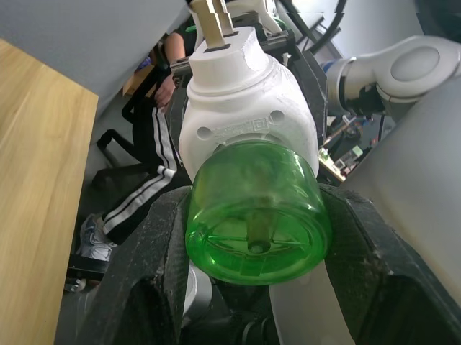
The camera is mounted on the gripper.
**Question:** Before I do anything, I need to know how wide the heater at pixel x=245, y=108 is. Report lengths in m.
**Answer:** 0.052 m

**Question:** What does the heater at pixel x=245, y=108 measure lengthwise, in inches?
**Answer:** 3.7 in

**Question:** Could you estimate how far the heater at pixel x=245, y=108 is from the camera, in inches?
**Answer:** 3.8 in

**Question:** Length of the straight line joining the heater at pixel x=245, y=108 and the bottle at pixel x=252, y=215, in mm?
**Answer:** 39 mm

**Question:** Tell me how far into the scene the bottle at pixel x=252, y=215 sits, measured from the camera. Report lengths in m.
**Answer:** 0.076 m

